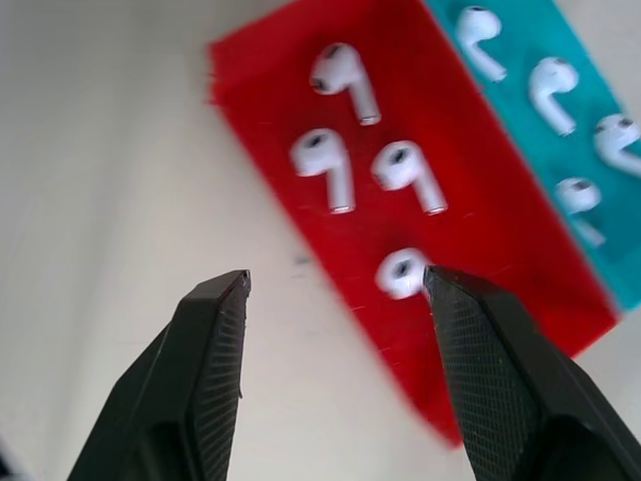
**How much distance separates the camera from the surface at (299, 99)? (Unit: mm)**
173 mm.

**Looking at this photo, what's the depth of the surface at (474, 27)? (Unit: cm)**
17.9 cm.

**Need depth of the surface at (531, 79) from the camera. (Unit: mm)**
190 mm.

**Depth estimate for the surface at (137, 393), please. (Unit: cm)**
6.3 cm.

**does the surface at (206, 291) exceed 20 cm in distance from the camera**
No.

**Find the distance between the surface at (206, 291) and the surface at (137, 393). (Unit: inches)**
0.9 in.

